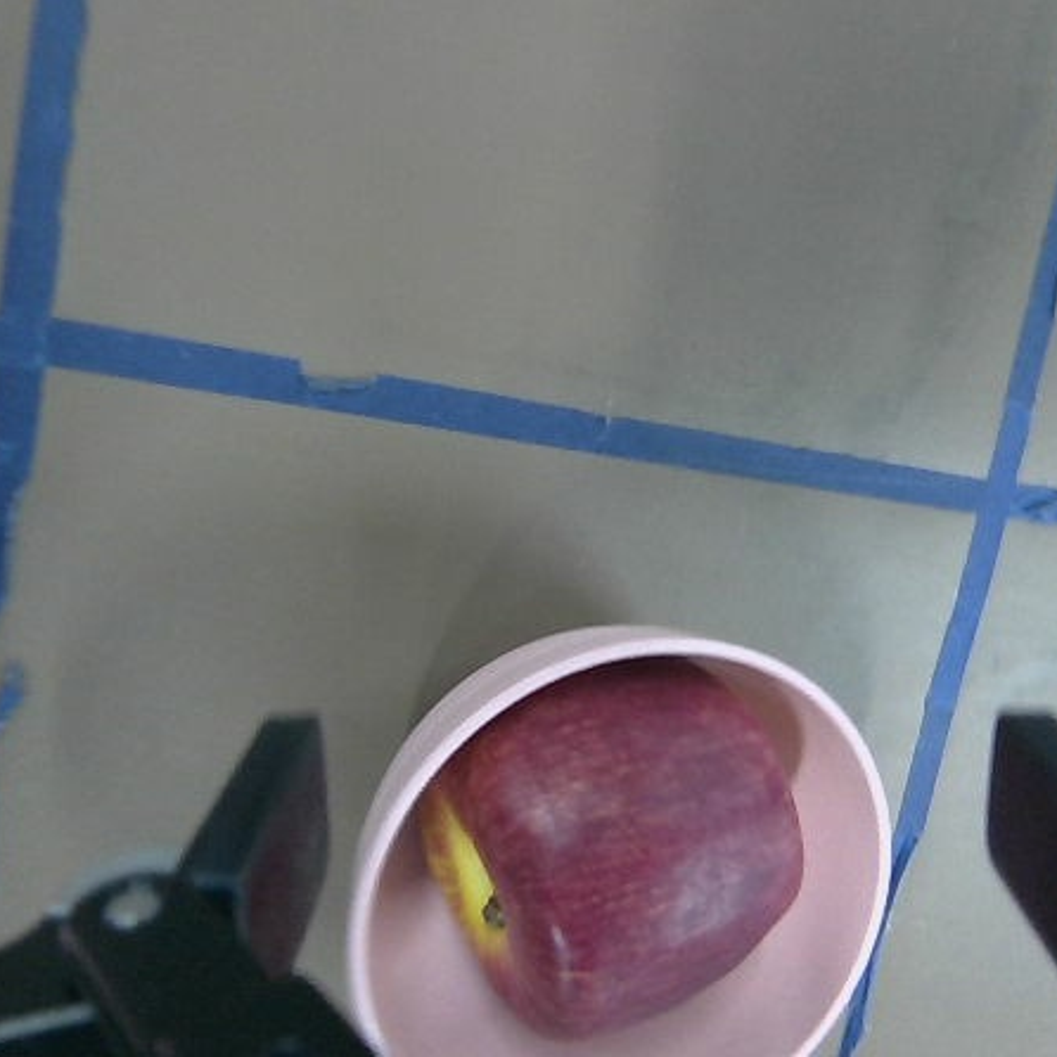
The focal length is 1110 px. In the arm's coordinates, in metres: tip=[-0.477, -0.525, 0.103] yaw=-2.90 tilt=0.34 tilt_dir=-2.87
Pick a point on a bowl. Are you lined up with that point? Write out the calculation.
Bowl: at (425, 998)
Going straight down, the gripper lands at: (477, 567)
Offset right in the image ≈ -0.022 m
Offset up in the image ≈ -0.088 m
Image right, in the arm's axes = (cos(yaw), sin(yaw)) = (cos(-2.90), sin(-2.90)) = (-0.971, -0.239)
Image up, in the arm's axes = (-sin(yaw), cos(yaw)) = (0.239, -0.971)
Move = offset right × image right + offset up × image up = -0.022 × (-0.971, -0.239) + (-0.088) × (0.239, -0.971) = (0.000, 0.091) m
Goal = tip + move = (-0.477, -0.525) + (0.000, 0.091) = (-0.477, -0.434) m
Length of the move = √(0.000² + 0.091²) = 0.091 m
Lined up (within 0.02 m)? 0.091 ≥ 0.02, so no
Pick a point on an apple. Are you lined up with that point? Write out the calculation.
Apple: at (610, 833)
Going straight down, the gripper lands at: (477, 567)
Offset right in the image ≈ 0.012 m
Offset up in the image ≈ -0.041 m
Image right, in the arm's axes = (cos(yaw), sin(yaw)) = (cos(-2.90), sin(-2.90)) = (-0.971, -0.239)
Image up, in the arm's axes = (-sin(yaw), cos(yaw)) = (0.239, -0.971)
Move = offset right × image right + offset up × image up = 0.012 × (-0.971, -0.239) + (-0.041) × (0.239, -0.971) = (-0.021, 0.037) m
Goal = tip + move = (-0.477, -0.525) + (-0.021, 0.037) = (-0.498, -0.488) m
Length of the move = √((-0.021)² + 0.037²) = 0.043 m
Lined up (within 0.02 m)? 0.043 ≥ 0.02, so no
